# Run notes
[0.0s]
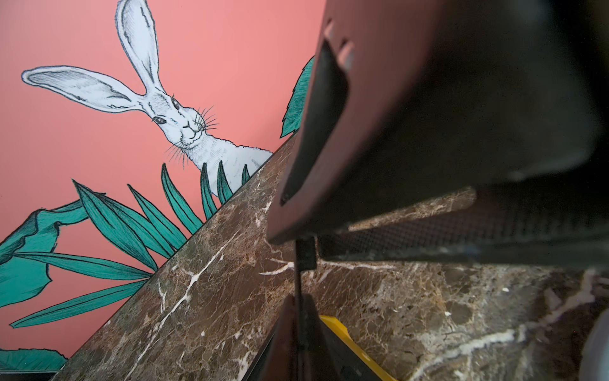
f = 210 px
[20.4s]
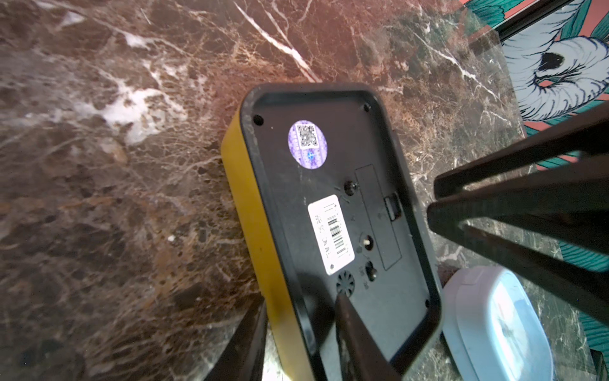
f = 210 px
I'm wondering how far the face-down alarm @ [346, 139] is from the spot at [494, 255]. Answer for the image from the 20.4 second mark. Around 8.7 centimetres, point to point.
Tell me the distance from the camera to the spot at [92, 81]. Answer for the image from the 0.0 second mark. Somewhere near 28.0 centimetres.
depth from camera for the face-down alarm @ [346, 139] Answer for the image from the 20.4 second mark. 12.2 centimetres, roughly.
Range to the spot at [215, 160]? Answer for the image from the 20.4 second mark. 11.7 centimetres or so.
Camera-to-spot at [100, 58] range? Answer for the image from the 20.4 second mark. 9.8 centimetres from the camera.
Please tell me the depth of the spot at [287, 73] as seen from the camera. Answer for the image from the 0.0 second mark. That's 40.0 centimetres.
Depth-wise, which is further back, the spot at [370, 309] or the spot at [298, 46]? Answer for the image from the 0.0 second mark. I think the spot at [298, 46].
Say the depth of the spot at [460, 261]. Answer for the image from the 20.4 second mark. It's roughly 23.3 centimetres from the lens.
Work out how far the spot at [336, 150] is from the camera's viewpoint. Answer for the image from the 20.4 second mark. 11.6 centimetres.
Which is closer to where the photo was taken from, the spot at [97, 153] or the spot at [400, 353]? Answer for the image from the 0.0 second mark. Looks like the spot at [400, 353].
